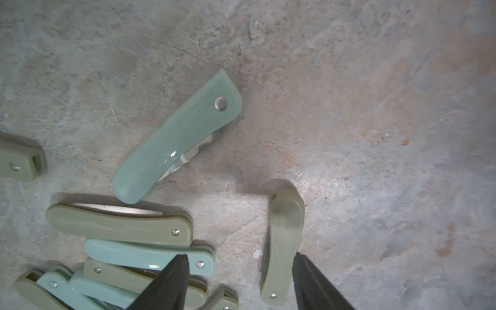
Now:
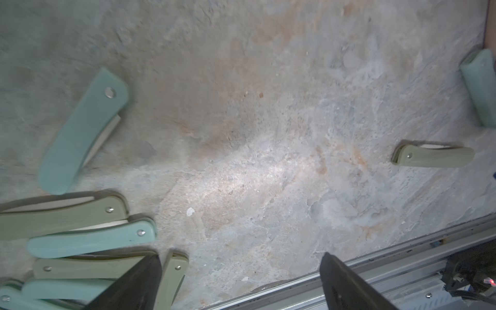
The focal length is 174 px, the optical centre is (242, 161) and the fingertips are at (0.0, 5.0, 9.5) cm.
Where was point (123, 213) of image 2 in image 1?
[188, 240]
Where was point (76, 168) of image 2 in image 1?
[154, 181]
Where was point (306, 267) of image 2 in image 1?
out of view
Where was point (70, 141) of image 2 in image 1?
[157, 150]
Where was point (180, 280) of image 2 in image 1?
out of view
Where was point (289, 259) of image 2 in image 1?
out of view
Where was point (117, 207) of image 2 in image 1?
[184, 231]
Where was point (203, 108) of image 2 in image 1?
[321, 142]
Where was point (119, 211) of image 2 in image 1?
[185, 237]
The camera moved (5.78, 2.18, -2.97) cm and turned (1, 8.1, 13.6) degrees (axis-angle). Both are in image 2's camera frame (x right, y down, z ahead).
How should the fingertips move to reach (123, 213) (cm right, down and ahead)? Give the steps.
Match in image 1: (188, 240)
Lens distortion: small
Corrected for the turn = (188, 240) rotated by (-1, -8.1, -13.6) degrees = (181, 262)
Parallax in x = 181 - 123 = 58 px
Pixels from centre = 181 - 242 = -61 px
Depth = (focal length × move right - pixels from centre × move ahead) / parallax = (174 × 5.78 - (-61) × (-2.97)) / 58 = (1005.72 - 181.17) / 58 = 824.55 / 58 = 14.2 cm
Right of the camera ≈ -9.6 cm
Down from the camera ≈ 4.0 cm
From the fingertips = (right, down, depth) - fingertips = (-9.6, 4.0, 14.2) - (0.0, 5.0, 9.5) = (-9.6, -1.0, 4.7) cm
Would closing now pinch that exact spot? no
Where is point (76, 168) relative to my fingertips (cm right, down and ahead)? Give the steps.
Match in image 1: (154, 181)
Lens distortion: small
Corrected for the turn = (154, 181) rotated by (-1, -8.1, -13.6) degrees = (129, 211)
Parallax in x = 129 - 76 = 53 px
Pixels from centre = 129 - 242 = -113 px
Depth = (focal length × move right - pixels from centre × move ahead) / parallax = (174 × 5.78 - (-113) × (-2.97)) / 53 = (1005.72 - 335.61) / 53 = 670.11 / 53 = 12.6 cm
Right of the camera = (x - centre x) × depth / focal length = (76 - 242) × 12.6 / 174 = -12.0 cm
Down from the camera = (y - centre y) × depth / focal length = (168 - 161) × 12.6 / 174 = 0.5 cm
From the fingertips = (right, down, depth) - fingertips = (-12.0, 0.5, 12.6) - (0.0, 5.0, 9.5) = (-12.0, -4.5, 3.1) cm
Would closing now pinch that exact spot? no
